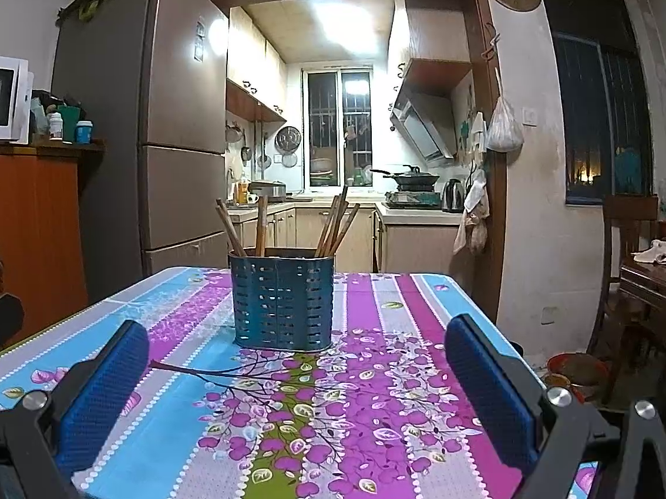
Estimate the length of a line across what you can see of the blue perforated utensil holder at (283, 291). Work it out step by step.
True size ≈ 14.2 cm
Edge pixels: (233, 299), (332, 299)
Apparent size = 332 - 233 = 99 px
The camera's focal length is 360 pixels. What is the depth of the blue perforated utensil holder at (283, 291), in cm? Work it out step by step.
Distance from the camera = focal length × true size / apparent size = 360 × 14.2 / 99 = 51.6 cm
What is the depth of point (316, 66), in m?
3.76
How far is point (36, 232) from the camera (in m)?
0.88
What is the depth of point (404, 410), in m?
0.34
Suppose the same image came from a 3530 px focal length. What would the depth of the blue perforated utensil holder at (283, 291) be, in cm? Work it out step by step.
Distance from the camera = focal length × true size / apparent size = 3530 × 14.2 / 99 = 506.3 cm
